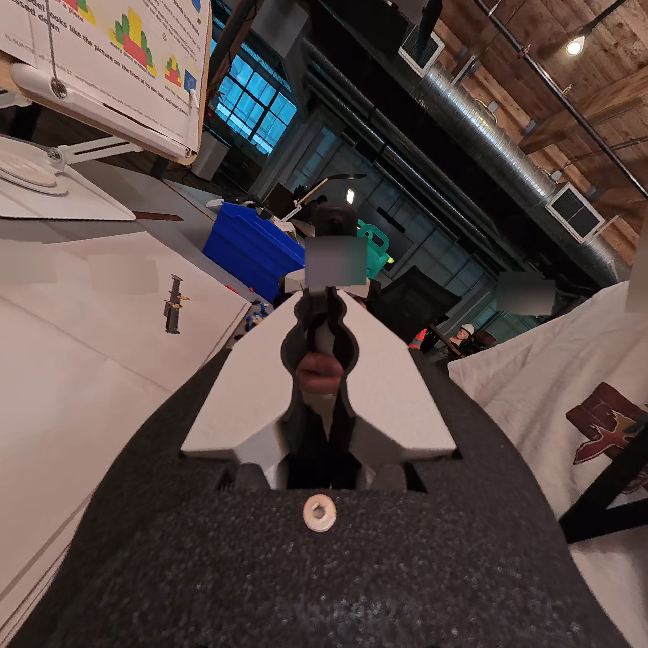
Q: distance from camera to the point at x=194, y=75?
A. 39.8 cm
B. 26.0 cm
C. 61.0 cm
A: A.
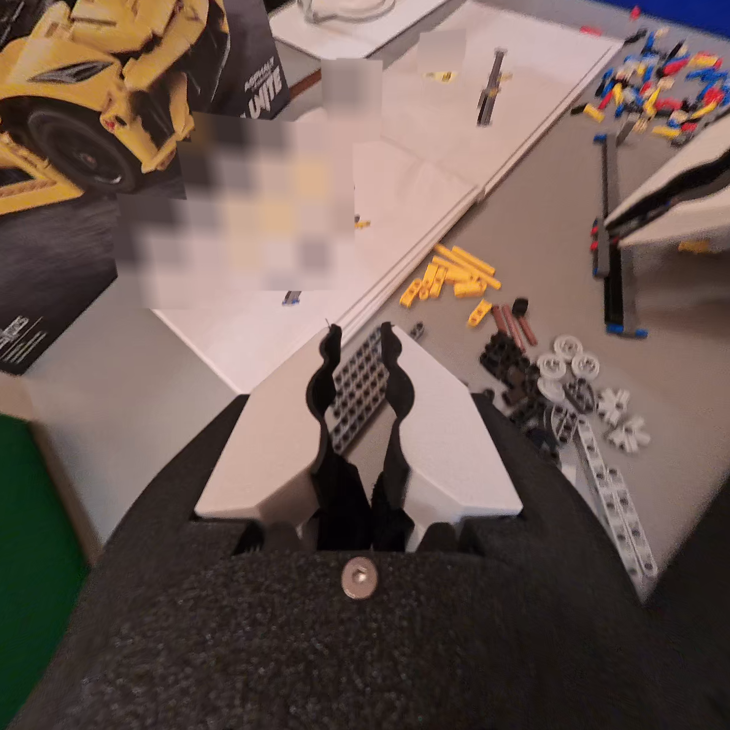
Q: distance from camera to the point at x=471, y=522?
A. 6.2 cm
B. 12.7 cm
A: A.
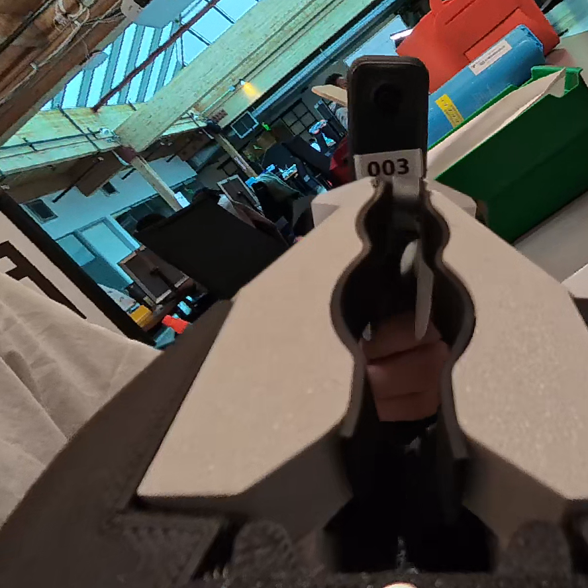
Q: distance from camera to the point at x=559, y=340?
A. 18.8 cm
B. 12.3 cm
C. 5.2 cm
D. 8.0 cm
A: D.
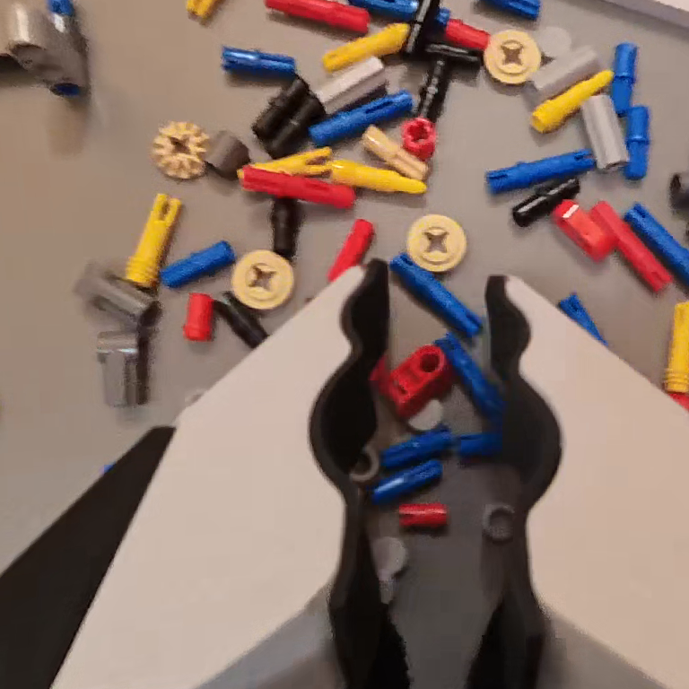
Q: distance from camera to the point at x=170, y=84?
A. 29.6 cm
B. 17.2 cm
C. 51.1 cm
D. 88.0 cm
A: B.
